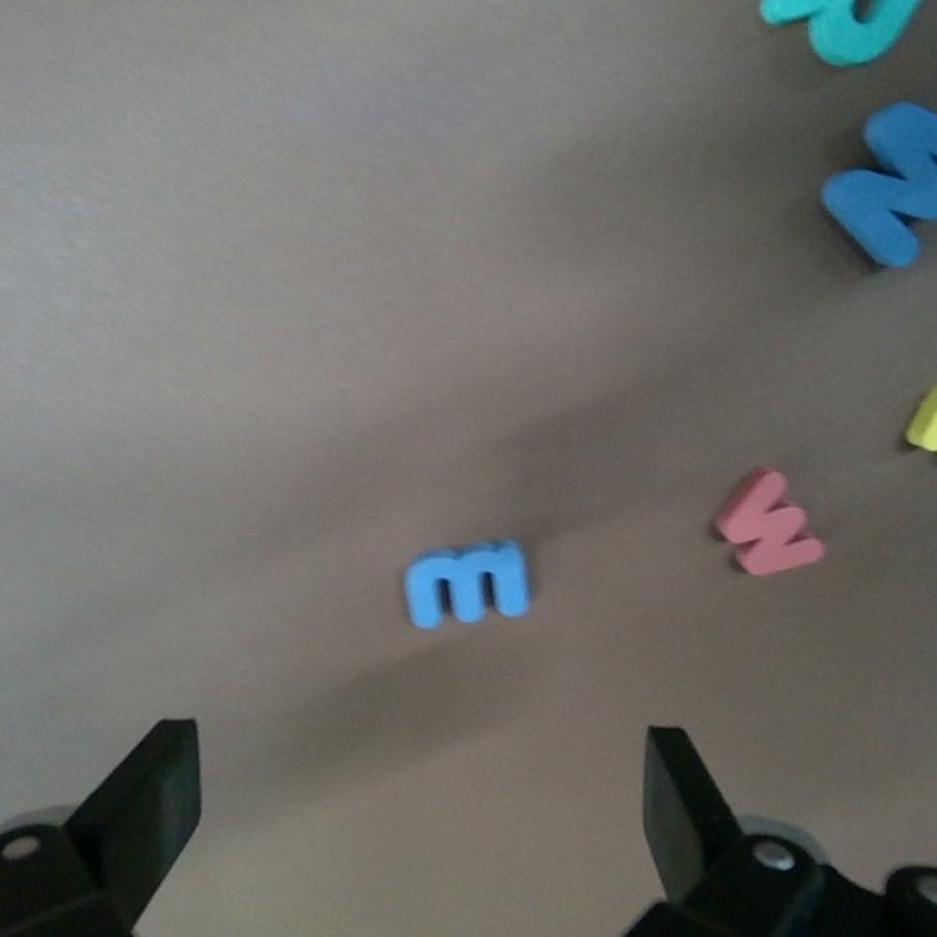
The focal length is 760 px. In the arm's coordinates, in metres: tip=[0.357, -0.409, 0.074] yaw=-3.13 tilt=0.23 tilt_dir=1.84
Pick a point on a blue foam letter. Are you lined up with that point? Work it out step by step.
Blue foam letter: at (918, 145)
Spot straight below the gripper: (422, 597)
Offset right in the image ≈ 0.140 m
Offset up in the image ≈ 0.131 m
Image right, in the arm's axes = (cos(yaw), sin(yaw)) = (cos(-3.13), sin(-3.13)) = (-1.000, -0.012)
Image up, in the arm's axes = (-sin(yaw), cos(yaw)) = (0.012, -1.000)
Move = offset right · image right + offset up · image up = 0.140 · (-1.000, -0.012) + 0.131 · (0.012, -1.000) = (-0.138, -0.133) m
New position = tip + move = (0.357, -0.409) + (-0.138, -0.133) = (0.219, -0.542) m
Distance to move = √((-0.138)² + (-0.133)²) = 0.192 m
Lined up (within 0.02 m)? 0.192 ≥ 0.02, so no
